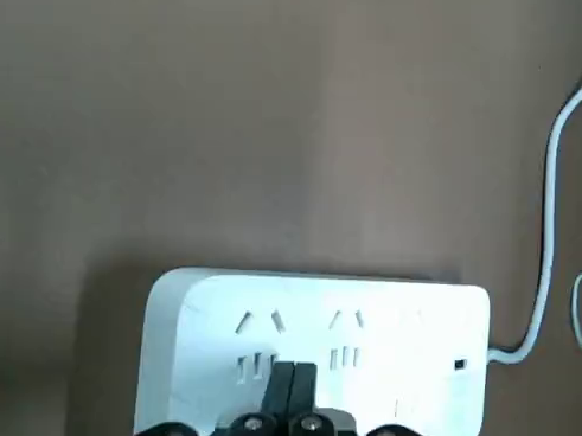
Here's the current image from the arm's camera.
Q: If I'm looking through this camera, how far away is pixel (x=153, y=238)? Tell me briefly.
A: The depth of pixel (x=153, y=238) is 16.2 centimetres.
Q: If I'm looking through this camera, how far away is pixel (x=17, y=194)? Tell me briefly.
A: The depth of pixel (x=17, y=194) is 13.8 centimetres.
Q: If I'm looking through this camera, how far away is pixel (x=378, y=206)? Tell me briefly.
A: The depth of pixel (x=378, y=206) is 23.4 centimetres.
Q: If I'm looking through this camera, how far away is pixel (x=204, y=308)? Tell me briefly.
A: The depth of pixel (x=204, y=308) is 14.3 centimetres.
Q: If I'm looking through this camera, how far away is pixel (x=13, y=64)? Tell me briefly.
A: The depth of pixel (x=13, y=64) is 13.9 centimetres.
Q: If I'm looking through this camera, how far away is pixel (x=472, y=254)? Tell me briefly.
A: The depth of pixel (x=472, y=254) is 28.8 centimetres.
